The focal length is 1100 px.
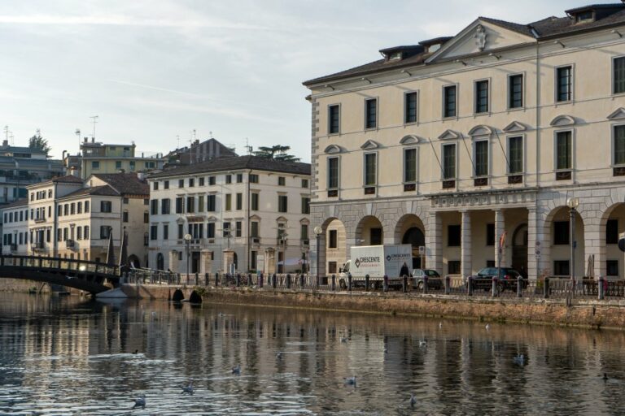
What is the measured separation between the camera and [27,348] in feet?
121

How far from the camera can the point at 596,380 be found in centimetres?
2788

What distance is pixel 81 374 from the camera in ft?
94.9

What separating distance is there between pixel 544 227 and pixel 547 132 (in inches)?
191

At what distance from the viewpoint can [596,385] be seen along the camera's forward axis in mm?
26969

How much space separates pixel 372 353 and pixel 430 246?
2845cm

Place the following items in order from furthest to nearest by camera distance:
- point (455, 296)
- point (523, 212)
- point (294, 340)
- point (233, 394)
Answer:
point (523, 212) → point (455, 296) → point (294, 340) → point (233, 394)

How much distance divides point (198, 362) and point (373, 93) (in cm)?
3635

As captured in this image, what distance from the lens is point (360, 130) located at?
218ft

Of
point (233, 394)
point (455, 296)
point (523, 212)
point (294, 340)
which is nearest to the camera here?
point (233, 394)

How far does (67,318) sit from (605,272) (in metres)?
27.2

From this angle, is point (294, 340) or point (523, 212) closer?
point (294, 340)

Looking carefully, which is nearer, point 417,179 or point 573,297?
point 573,297

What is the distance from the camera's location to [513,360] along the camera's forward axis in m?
32.3

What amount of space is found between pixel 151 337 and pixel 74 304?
116 feet

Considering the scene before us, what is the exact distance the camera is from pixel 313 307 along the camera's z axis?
59.8 m

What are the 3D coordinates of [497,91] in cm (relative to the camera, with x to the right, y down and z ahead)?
(991, -625, 5903)

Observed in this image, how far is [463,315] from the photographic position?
163 feet

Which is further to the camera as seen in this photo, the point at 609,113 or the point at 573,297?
the point at 609,113

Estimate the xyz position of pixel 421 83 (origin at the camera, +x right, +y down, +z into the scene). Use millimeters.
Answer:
(6268, -7154, 63125)

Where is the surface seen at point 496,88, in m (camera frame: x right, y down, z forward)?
(9.88, -6.39, 59.09)

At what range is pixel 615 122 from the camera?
2108 inches

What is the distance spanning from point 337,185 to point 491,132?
1219 cm
